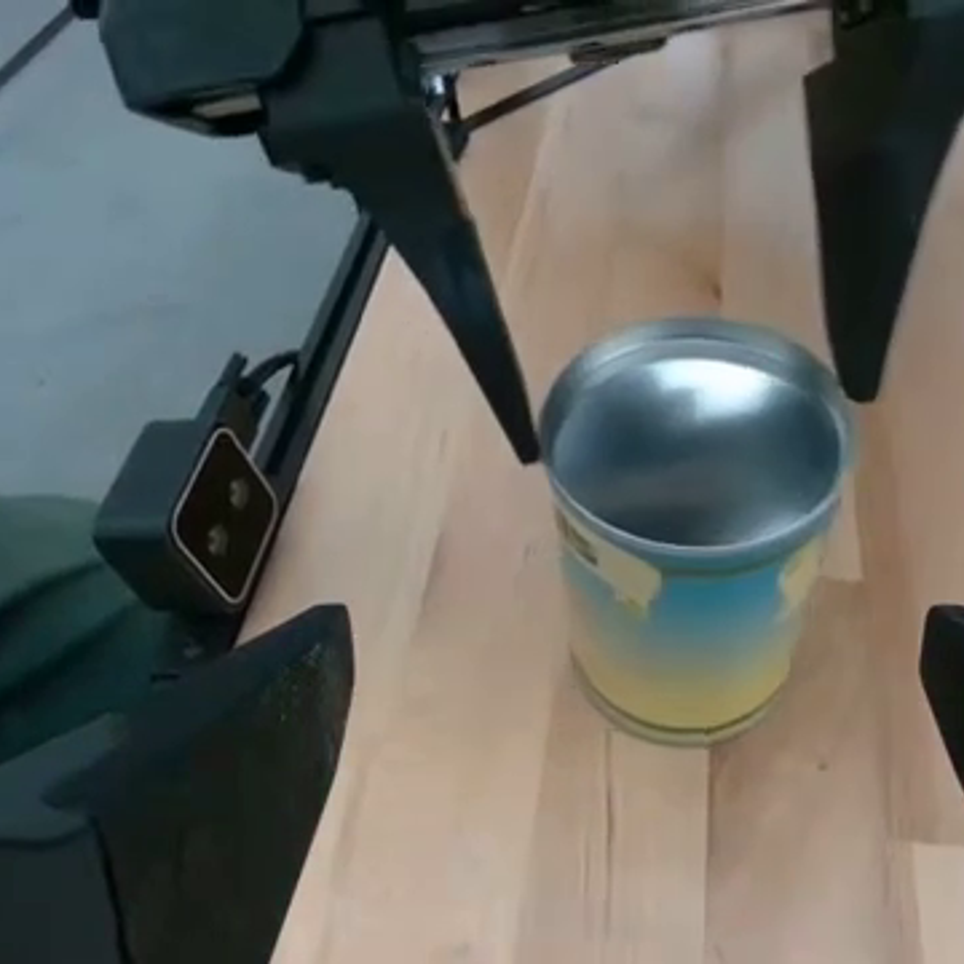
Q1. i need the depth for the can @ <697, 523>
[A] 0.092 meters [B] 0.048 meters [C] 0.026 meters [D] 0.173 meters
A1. [D] 0.173 meters

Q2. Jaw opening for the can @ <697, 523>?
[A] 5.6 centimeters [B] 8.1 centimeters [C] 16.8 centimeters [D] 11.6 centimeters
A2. [A] 5.6 centimeters

